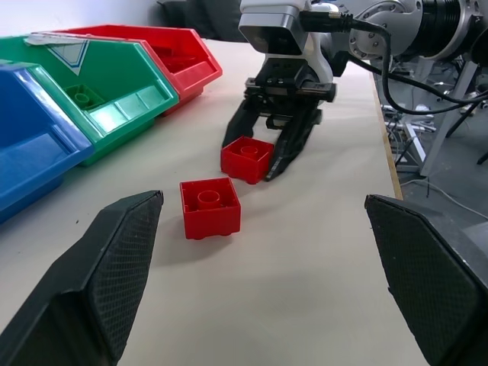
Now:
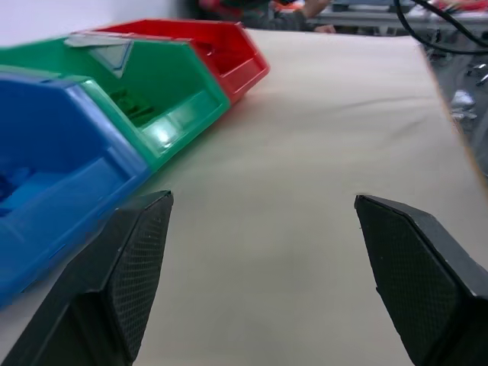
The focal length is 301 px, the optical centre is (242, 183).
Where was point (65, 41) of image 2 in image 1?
[25, 39]
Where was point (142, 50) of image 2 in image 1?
[97, 49]
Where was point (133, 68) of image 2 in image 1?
[89, 65]
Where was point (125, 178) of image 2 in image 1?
[68, 152]
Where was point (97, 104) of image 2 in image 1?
[45, 87]
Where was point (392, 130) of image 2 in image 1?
[326, 124]
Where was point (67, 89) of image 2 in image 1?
[15, 72]
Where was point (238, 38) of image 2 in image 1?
[192, 43]
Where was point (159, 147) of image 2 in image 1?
[105, 129]
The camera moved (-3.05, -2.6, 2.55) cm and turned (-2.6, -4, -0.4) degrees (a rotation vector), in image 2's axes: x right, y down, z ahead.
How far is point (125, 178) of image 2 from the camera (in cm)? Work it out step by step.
Match in image 1: (68, 152)
Lens distortion: small
Without the rotation = (68, 152) rotated by (2.6, 4, 0.4) degrees = (94, 138)
Parallax in y = 138 − 178 = -40 px
Pixels from centre = 138 − 183 = -45 px
Depth = (focal length × move down − pixels from centre × move ahead) ÷ parallax = (301 × (-2.6) − (-45) × 2.55) ÷ (-40) = (-782.6 − (-114.75)) ÷ (-40) = -667.85 ÷ (-40) = 16.7 cm
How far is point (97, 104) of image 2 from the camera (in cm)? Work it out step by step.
Match in image 1: (45, 87)
Lens distortion: small
Without the rotation = (45, 87) rotated by (2.6, 4, 0.4) degrees = (72, 75)
Parallax in y = 75 − 104 = -29 px
Pixels from centre = 75 − 183 = -108 px
Depth = (focal length × move down − pixels from centre × move ahead) ÷ parallax = (301 × (-2.6) − (-108) × 2.55) ÷ (-29) = (-782.6 − (-275.4)) ÷ (-29) = -507.2 ÷ (-29) = 17.5 cm
